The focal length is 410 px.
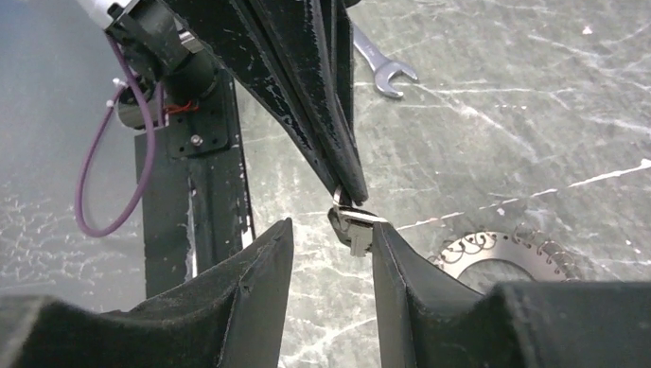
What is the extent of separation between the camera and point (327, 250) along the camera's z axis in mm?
425

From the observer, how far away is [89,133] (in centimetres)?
52.2

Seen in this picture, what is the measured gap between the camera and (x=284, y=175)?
0.46 meters

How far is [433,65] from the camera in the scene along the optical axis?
1.595 ft

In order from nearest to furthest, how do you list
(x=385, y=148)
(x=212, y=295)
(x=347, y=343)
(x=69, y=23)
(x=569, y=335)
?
(x=569, y=335) < (x=212, y=295) < (x=347, y=343) < (x=385, y=148) < (x=69, y=23)

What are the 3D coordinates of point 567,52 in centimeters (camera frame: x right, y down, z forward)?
(28.6, -15.5, 46.5)

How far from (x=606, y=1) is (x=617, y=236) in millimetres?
301

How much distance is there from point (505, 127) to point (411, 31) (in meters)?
0.17

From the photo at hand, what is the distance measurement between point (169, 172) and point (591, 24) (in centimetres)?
53.3

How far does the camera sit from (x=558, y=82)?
45.2 centimetres

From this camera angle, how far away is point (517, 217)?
1.333 feet

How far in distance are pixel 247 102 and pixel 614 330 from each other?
503mm

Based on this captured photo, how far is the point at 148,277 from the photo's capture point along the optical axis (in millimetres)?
439

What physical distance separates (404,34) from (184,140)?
0.30 m

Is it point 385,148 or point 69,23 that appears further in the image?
point 69,23

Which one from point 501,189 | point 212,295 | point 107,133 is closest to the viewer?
point 212,295

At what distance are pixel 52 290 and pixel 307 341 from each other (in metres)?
0.28

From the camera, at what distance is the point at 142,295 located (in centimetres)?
43.4

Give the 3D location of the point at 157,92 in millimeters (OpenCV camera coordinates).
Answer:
(-197, -108, 491)

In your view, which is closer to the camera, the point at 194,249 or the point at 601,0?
the point at 194,249

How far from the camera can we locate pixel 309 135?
0.14 meters

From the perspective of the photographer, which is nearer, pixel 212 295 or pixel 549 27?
pixel 212 295

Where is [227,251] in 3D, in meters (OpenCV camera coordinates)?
(-0.103, 0.071, 0.441)
